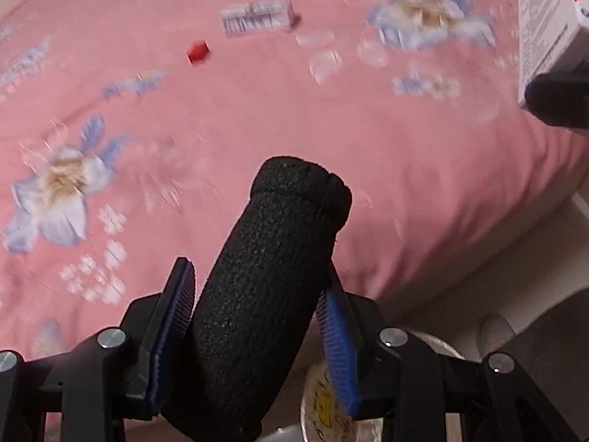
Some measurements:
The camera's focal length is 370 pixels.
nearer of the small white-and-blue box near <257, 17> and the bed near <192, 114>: the bed
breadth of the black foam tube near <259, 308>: 0.031 m
